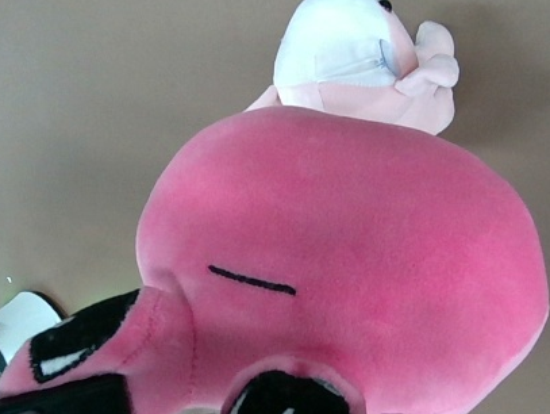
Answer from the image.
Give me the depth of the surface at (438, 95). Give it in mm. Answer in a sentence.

I'd estimate 451mm.

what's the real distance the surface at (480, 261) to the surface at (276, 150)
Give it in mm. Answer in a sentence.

I get 82mm.

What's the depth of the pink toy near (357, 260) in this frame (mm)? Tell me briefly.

172mm.

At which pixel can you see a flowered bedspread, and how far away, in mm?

I can't tell, because I don't see any flowered bedspread.

